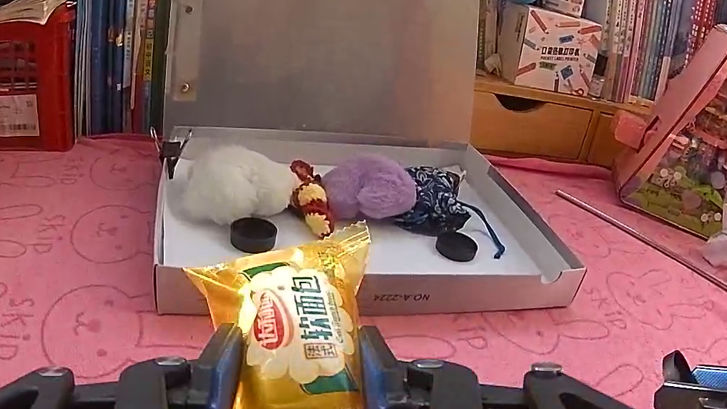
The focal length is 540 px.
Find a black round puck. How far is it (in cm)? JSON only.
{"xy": [250, 233], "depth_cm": 38.3}
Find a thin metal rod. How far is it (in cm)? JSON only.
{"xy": [560, 194], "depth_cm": 54.7}
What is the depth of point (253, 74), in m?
0.508
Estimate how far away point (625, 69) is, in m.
0.614
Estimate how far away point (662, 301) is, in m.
0.388
